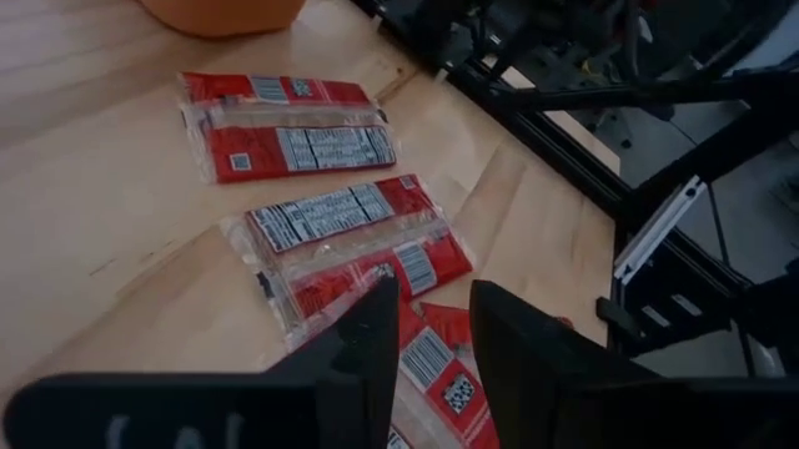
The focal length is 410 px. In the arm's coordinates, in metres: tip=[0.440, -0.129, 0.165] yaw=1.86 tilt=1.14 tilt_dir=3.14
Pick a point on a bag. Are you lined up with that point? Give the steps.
Bag: at (332, 231)
Going straight down, the gripper lands at: (262, 433)
Gap right in the picture ≈ 0.016 m
Gap up in the picture ≈ 0.134 m
Picture right, in the arm's axes = (cos(yaw), sin(yaw)) = (cos(1.86), sin(1.86)) = (-0.285, 0.958)
Picture up, in the arm's axes = (-sin(yaw), cos(yaw)) = (-0.958, -0.285)
Move = gap right × picture right + gap up × picture up = 0.016 × (-0.285, 0.958) + 0.134 × (-0.958, -0.285) = (-0.133, -0.023) m
Target = tip + move = (0.440, -0.129) + (-0.133, -0.023) = (0.307, -0.152) m
Distance to move = √((-0.133)² + (-0.023)²) = 0.135 m
Lined up (within 0.02 m)? 0.135 ≥ 0.02, so no
